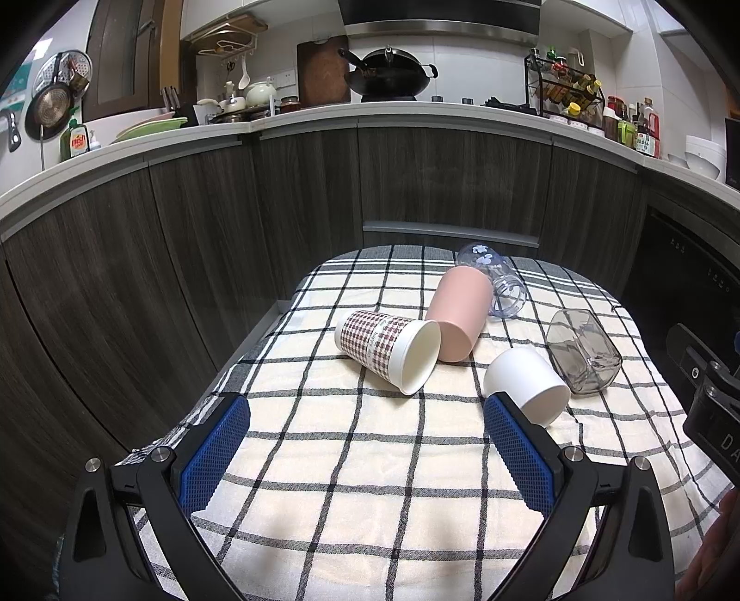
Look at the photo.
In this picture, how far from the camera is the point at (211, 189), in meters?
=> About 0.680 meters.
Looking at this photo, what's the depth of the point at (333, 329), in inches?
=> About 14.2 inches.
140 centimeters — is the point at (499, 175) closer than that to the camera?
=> Yep.
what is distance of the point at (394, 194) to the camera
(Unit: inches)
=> About 32.4 inches.
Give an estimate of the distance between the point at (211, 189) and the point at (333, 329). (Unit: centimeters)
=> About 64.4 centimeters.
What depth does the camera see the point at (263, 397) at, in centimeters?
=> About 26.9 centimeters.
